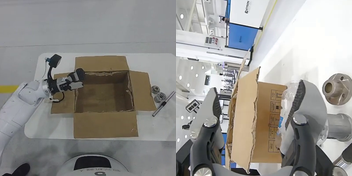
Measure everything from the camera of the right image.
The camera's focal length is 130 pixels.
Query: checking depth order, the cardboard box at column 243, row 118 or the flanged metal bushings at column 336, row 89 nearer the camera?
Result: the flanged metal bushings
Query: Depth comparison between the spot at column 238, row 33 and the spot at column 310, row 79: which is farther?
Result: the spot at column 238, row 33
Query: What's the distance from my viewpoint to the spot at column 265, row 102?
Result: 0.40 m
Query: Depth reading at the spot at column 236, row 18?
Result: 3.54 m
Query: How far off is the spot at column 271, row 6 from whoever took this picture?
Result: 3.28 m
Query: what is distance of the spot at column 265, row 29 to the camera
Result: 3.59 m
